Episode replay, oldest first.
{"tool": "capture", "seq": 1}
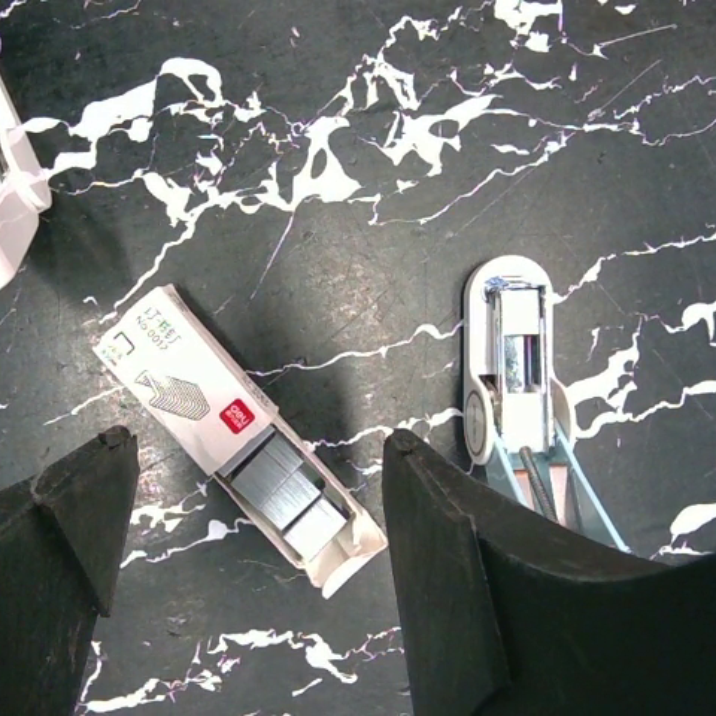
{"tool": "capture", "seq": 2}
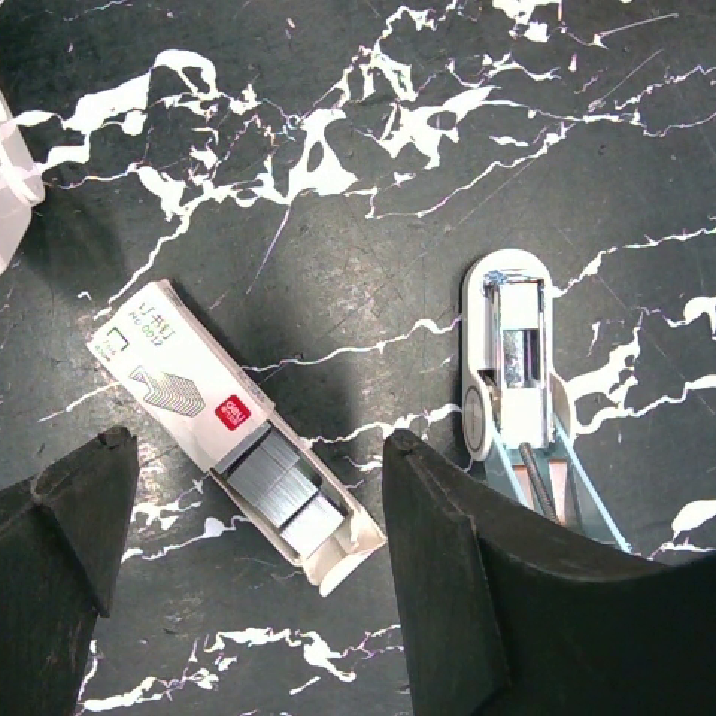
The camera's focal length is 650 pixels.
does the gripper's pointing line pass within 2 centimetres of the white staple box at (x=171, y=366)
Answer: no
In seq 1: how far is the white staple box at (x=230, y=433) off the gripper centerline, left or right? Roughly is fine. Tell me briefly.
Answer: That's 1 centimetre left.
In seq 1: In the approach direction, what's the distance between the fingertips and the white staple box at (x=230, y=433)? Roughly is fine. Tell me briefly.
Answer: The white staple box at (x=230, y=433): 3 centimetres.
